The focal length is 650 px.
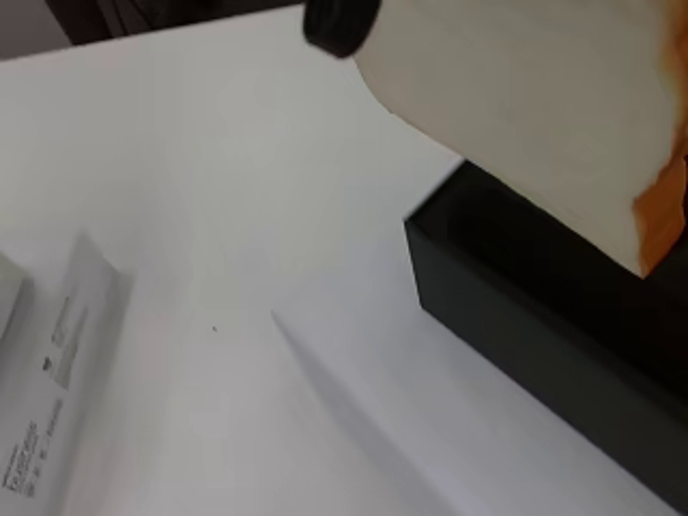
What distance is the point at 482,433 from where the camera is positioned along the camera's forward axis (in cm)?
29.7

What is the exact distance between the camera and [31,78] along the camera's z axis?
682 millimetres

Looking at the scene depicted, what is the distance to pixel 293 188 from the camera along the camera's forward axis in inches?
21.23

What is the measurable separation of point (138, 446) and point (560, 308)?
310 millimetres

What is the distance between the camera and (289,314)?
0.35 m

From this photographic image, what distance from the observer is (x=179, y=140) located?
0.59 metres

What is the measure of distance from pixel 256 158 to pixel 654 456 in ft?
1.33

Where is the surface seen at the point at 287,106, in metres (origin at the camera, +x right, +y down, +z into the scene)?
(-0.054, -0.138, 0.593)

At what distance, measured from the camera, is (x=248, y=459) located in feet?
1.38

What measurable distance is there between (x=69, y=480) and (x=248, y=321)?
0.510ft

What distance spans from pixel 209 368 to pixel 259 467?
0.269ft

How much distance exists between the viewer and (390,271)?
352 mm

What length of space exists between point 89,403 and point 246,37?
38.6 cm

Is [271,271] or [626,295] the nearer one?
[626,295]

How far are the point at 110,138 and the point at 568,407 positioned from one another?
0.49 metres

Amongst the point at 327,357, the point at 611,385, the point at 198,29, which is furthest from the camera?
the point at 198,29

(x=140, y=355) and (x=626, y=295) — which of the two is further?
(x=140, y=355)

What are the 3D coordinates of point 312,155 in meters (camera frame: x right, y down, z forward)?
(-0.029, -0.087, 0.555)

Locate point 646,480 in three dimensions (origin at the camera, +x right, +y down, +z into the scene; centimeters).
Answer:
(12.1, 9.0, 26.7)

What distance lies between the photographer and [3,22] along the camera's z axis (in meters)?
1.37

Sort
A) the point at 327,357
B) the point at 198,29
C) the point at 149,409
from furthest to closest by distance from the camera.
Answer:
the point at 198,29
the point at 149,409
the point at 327,357

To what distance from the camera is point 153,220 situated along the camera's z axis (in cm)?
54.6

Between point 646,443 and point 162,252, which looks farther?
point 162,252
